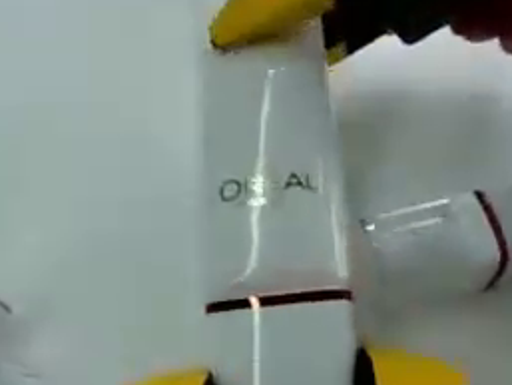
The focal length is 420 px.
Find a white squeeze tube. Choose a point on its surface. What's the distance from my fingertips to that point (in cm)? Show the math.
Where the fingertips would meet: pixel (278, 328), depth ≈ 12.4 cm
White squeeze tube: pixel (275, 254), depth ≈ 11.0 cm
Forward = object depth − fingertip depth = 11.0 − 12.4 = -1.4 cm
Right of the fingertips ≈ 0.0 cm
Down from the fingertips ≈ -2.7 cm
Straight-line distance = √(forward² + right² + down²) = √((-1.4)² + 0.0² + (-2.7)²) = 3.0 cm
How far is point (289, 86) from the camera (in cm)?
13.3
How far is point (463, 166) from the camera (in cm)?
16.9
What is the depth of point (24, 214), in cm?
17.0
